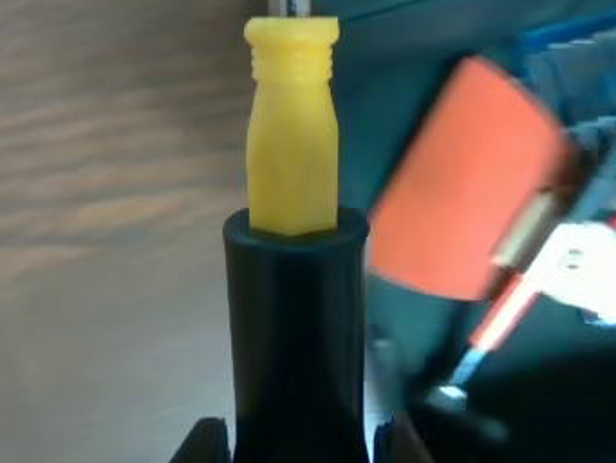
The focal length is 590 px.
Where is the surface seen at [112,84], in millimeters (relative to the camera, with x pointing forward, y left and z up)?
(270, 89, 67)

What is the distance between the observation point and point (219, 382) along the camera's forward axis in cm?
26.4

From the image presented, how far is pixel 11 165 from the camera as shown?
0.268 meters

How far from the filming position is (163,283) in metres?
0.266

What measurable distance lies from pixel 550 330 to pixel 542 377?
21 mm

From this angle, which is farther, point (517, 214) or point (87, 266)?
point (87, 266)

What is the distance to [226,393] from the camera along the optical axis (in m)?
0.263

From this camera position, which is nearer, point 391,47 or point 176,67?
point 391,47

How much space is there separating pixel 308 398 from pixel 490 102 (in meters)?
0.192

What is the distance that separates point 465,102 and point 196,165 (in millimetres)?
120

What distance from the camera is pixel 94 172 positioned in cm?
26.8

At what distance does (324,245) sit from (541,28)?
22.3 centimetres

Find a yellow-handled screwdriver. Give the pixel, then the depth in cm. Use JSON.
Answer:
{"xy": [293, 118], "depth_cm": 6.9}

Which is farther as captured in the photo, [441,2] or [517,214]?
[517,214]

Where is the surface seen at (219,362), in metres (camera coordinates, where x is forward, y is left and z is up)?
(0.264, 0.040, -0.059)

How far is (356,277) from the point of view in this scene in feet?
0.241

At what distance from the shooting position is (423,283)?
0.249 m

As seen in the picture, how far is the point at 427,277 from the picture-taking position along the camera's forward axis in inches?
9.77
